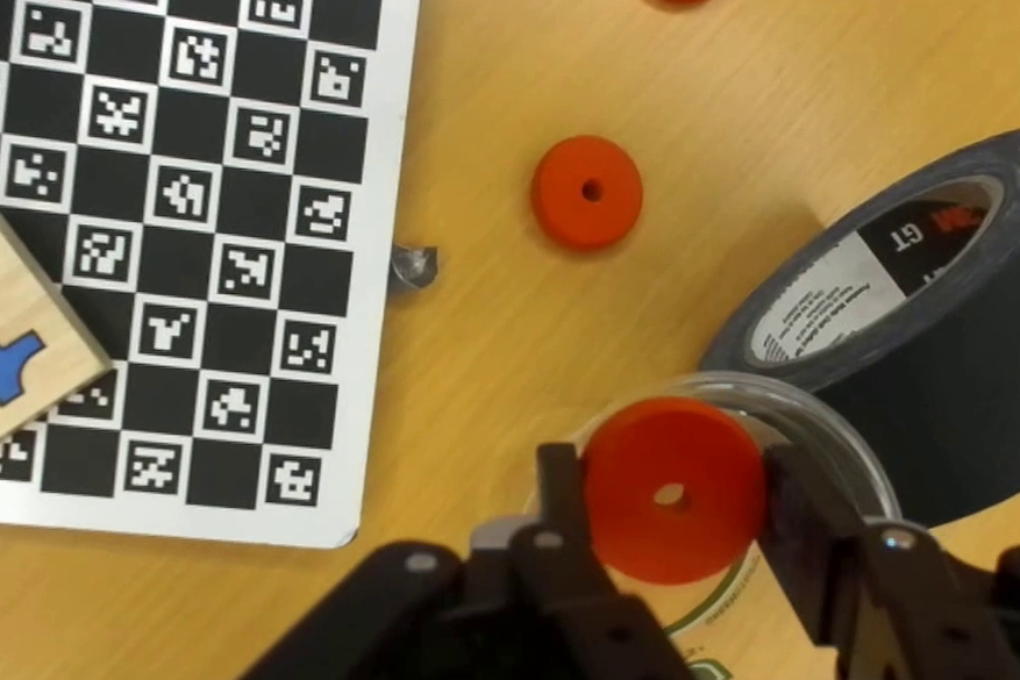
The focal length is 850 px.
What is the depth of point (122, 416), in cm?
24.6
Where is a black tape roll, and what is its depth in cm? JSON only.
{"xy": [972, 315], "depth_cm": 19.0}
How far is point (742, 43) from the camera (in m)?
0.30
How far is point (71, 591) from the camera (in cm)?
25.9
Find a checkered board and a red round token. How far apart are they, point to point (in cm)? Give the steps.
Checkered board: at (150, 100), depth ≈ 24.5 cm
Red round token: at (672, 460), depth ≈ 16.4 cm
Gap across the image ≈ 16.6 cm
Depth gap = 24.5 - 16.4 = 8.1 cm
Straight-line distance = sqrt(gap across the image^2 + depth gap^2) = sqrt(16.6^2 + 8.1^2) = 18.5 cm
